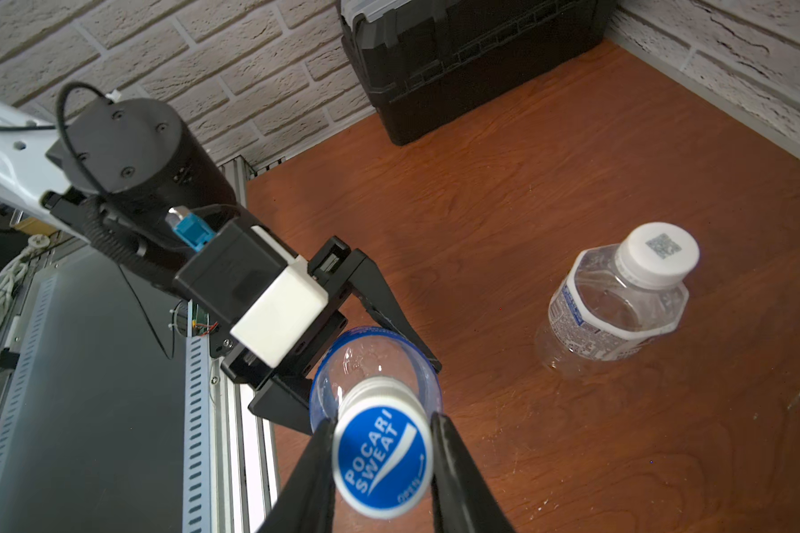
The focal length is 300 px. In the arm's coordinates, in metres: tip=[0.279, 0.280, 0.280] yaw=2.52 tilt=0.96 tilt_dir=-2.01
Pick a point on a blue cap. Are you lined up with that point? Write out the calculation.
Blue cap: pixel (382, 459)
Going straight down, the gripper lands at: (387, 437)
Offset right in the picture ~ 0.002 m
Offset up in the picture ~ -0.005 m
Picture right, in the arm's axes = (cos(yaw), sin(yaw)) = (cos(2.52), sin(2.52)) = (-0.813, 0.582)
Picture up, in the arm's axes = (-sin(yaw), cos(yaw)) = (-0.582, -0.813)
Move = offset right * picture right + offset up * picture up = 0.002 * (-0.813, 0.582) + (-0.005) * (-0.582, -0.813) = (0.001, 0.005) m
New position = tip + move = (0.279, 0.280) + (0.001, 0.005) = (0.280, 0.285) m
Distance to move = sqrt(0.001**2 + 0.005**2) = 0.005 m
Lined up (within 0.02 m)? 0.005 < 0.02, so yes
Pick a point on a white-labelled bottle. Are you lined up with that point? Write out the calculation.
White-labelled bottle: pixel (616, 305)
Going straight down, the gripper lands at: (387, 437)
Offset right in the picture ~ 0.117 m
Offset up in the picture ~ 0.065 m
Picture right, in the arm's axes = (cos(yaw), sin(yaw)) = (cos(2.52), sin(2.52)) = (-0.813, 0.582)
Picture up, in the arm's axes = (-sin(yaw), cos(yaw)) = (-0.582, -0.813)
Move = offset right * picture right + offset up * picture up = 0.117 * (-0.813, 0.582) + 0.065 * (-0.582, -0.813) = (-0.133, 0.015) m
New position = tip + move = (0.279, 0.280) + (-0.133, 0.015) = (0.146, 0.295) m
Distance to move = sqrt((-0.133)**2 + 0.015**2) = 0.134 m
Lined up (within 0.02 m)? 0.134 >= 0.02, so no
